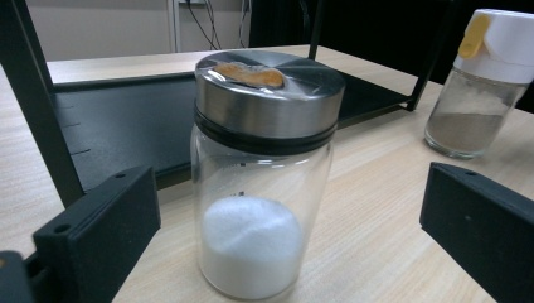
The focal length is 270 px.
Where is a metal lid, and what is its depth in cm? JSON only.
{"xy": [262, 107], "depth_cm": 8.2}
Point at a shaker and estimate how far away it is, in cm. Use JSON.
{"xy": [490, 77], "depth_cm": 23.5}
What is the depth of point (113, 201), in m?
0.066
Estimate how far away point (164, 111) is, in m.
0.290
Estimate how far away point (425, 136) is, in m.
0.320
